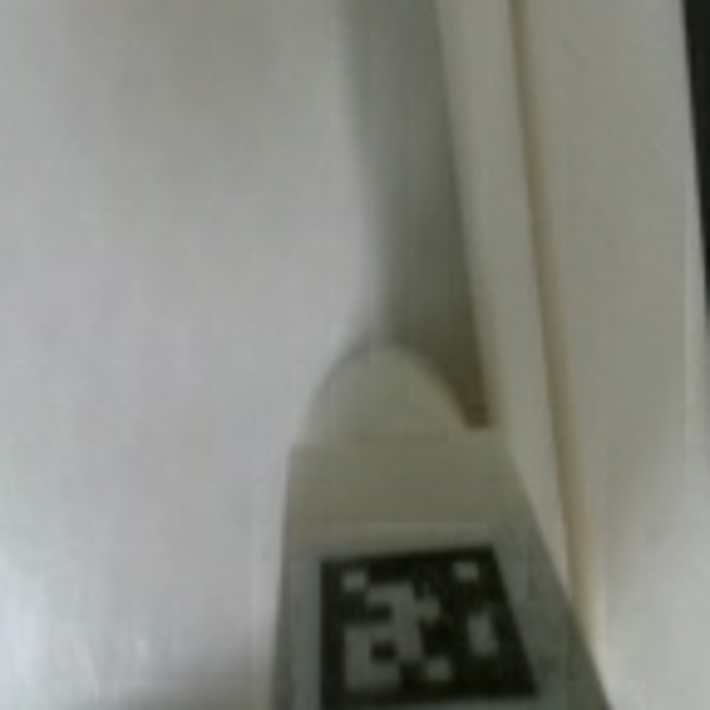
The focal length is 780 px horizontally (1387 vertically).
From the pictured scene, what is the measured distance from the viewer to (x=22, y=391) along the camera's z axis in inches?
5.05

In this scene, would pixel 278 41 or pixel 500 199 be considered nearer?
pixel 500 199

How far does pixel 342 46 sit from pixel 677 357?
5.7cm

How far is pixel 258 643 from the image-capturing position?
0.136 metres

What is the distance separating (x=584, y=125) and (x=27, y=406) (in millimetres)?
90

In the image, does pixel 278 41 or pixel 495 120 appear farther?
pixel 278 41

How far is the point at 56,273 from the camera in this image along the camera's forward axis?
0.126 meters

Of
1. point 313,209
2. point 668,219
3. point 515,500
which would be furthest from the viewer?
point 313,209

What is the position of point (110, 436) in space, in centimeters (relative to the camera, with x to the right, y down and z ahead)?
(-4.0, 0.8, 13.0)

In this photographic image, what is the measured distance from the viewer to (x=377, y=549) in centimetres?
8.0

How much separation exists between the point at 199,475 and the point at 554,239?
0.063 m

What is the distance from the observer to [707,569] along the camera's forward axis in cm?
11.1

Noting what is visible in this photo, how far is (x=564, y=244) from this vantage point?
0.340 ft

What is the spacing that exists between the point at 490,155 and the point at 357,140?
0.030m

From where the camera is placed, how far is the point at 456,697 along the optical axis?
0.063 m

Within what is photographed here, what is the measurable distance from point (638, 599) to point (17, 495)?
9.9 cm

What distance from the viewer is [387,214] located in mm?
127

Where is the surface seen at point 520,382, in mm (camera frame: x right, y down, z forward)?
(23, 2, 106)

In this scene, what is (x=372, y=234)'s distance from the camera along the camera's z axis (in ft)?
0.419

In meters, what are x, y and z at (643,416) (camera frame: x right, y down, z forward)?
(0.040, 0.005, 0.108)

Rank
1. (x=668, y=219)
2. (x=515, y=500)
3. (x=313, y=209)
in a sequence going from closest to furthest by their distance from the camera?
(x=515, y=500) < (x=668, y=219) < (x=313, y=209)

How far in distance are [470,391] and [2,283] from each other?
0.251 ft

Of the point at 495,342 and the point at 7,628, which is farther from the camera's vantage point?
the point at 7,628
